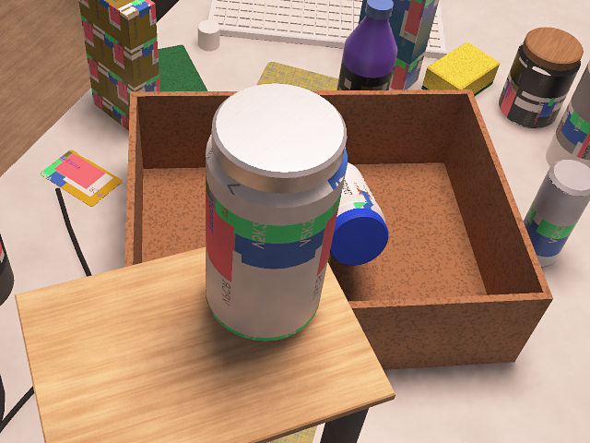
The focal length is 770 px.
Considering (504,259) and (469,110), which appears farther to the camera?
(469,110)

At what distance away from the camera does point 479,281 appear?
0.884 m

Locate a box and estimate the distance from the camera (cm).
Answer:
(120,52), 89.8 cm

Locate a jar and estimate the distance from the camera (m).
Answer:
[271,208], 0.376 m

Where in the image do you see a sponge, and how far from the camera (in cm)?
[462, 70], 107.1 cm

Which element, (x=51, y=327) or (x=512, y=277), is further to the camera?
(x=512, y=277)

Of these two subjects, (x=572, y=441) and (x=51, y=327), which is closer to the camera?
(x=51, y=327)

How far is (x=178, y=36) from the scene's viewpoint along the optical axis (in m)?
1.128

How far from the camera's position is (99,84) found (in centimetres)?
97.9

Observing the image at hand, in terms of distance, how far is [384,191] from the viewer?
3.154ft

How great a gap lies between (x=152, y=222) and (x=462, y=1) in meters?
0.669

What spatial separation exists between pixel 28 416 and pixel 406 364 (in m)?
0.377

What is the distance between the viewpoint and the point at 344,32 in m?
1.142

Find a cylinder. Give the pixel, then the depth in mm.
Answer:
(208, 35), 1091 mm

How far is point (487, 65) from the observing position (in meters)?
1.084

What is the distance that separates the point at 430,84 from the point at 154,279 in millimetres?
686

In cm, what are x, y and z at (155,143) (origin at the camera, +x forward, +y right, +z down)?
(91.9, -16.7, -9.3)

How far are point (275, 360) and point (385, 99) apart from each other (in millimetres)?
507

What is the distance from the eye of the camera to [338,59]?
44.38 inches

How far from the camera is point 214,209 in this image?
402 millimetres

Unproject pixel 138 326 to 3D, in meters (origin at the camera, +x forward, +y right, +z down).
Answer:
(0.476, -0.097, 0.065)
